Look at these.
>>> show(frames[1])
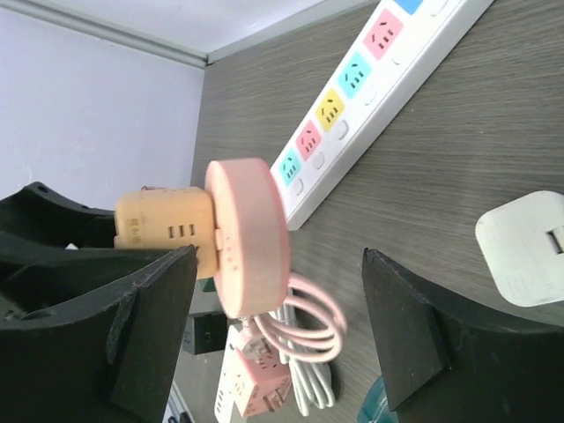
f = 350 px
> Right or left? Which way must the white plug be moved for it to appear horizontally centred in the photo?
Left.
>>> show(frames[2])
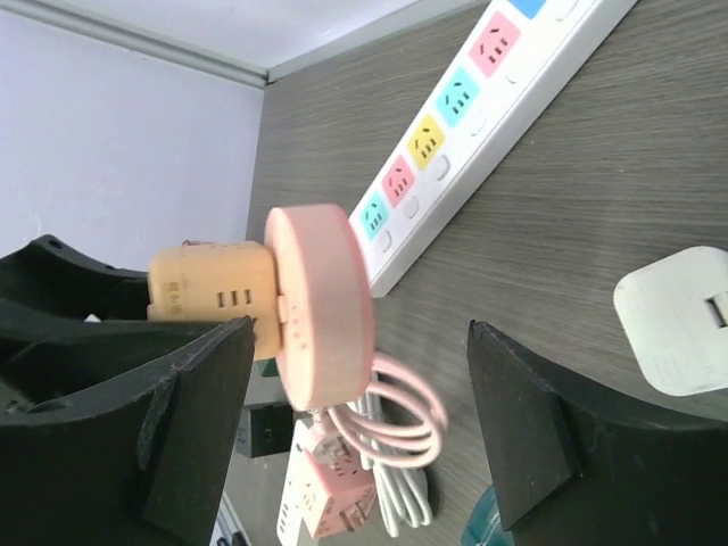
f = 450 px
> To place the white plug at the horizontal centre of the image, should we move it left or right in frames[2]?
Left.
